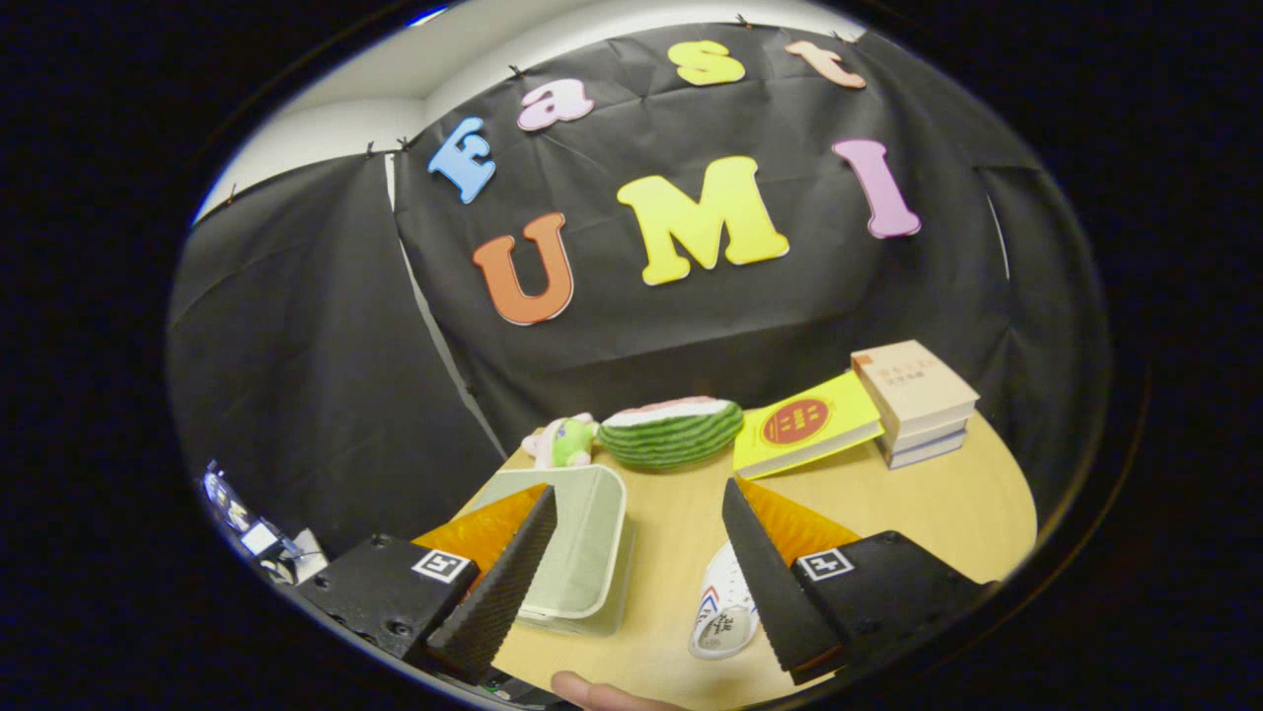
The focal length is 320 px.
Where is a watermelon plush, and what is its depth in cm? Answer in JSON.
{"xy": [670, 430], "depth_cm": 57.7}
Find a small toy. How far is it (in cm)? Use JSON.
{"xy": [561, 440], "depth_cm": 66.7}
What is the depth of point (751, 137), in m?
0.587
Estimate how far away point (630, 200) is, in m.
0.741
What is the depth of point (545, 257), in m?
0.852
